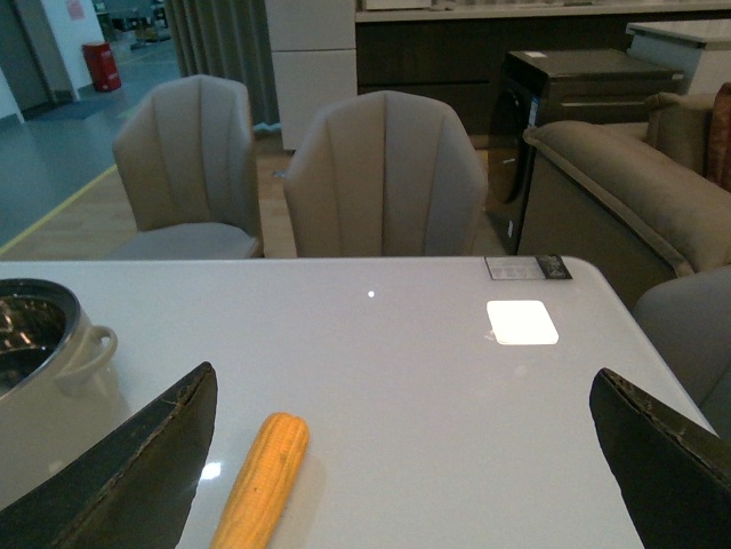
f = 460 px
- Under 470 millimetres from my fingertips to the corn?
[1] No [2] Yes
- 2
